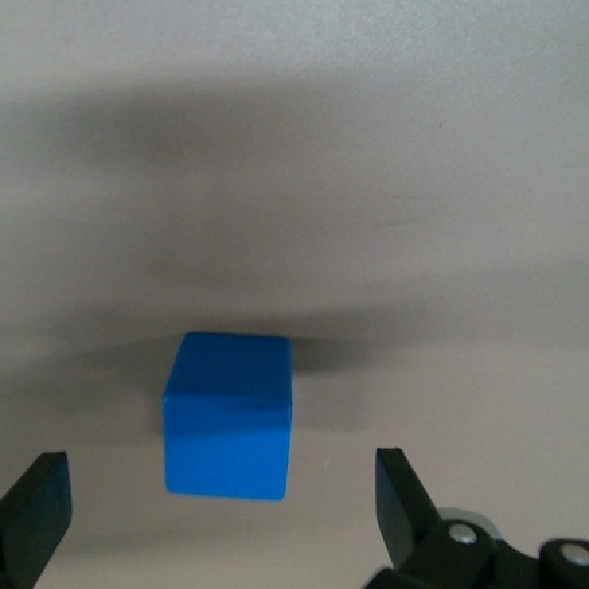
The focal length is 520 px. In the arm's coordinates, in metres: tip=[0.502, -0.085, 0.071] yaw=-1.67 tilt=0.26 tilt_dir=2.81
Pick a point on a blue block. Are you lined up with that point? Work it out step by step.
Blue block: at (229, 393)
Going straight down, the gripper lands at: (236, 371)
Gap right in the picture ~ -0.002 m
Gap up in the picture ~ -0.004 m
Picture right, in the arm's axes = (cos(yaw), sin(yaw)) = (cos(-1.67), sin(-1.67)) = (-0.099, -0.995)
Picture up, in the arm's axes = (-sin(yaw), cos(yaw)) = (0.995, -0.099)
Move = gap right * picture right + gap up * picture up = -0.002 * (-0.099, -0.995) + (-0.004) * (0.995, -0.099) = (-0.004, 0.002) m
Target = tip + move = (0.502, -0.085) + (-0.004, 0.002) = (0.498, -0.083) m
Distance to move = sqrt((-0.004)**2 + 0.002**2) = 0.004 m
Lined up (within 0.02 m)? 0.004 < 0.02, so yes
